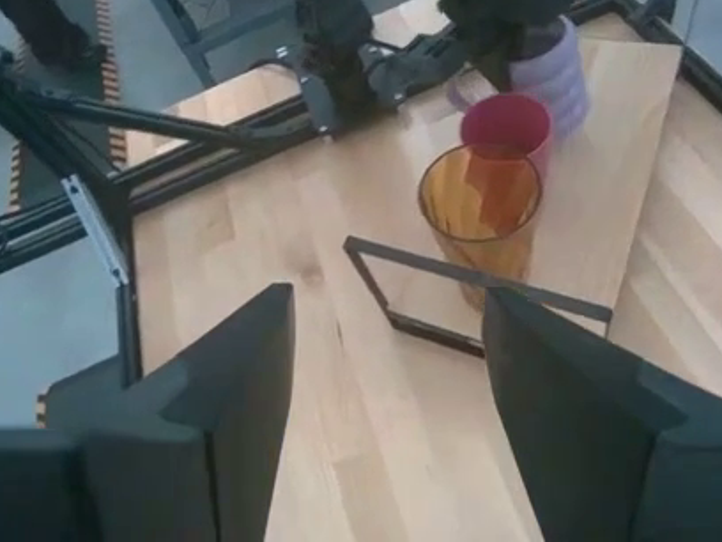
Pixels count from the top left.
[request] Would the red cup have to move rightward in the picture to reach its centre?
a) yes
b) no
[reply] b) no
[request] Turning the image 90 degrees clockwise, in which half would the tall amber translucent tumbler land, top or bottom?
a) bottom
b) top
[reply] a) bottom
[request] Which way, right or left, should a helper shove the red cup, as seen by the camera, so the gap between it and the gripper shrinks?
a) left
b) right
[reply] a) left
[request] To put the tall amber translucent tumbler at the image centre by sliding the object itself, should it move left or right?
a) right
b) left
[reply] b) left
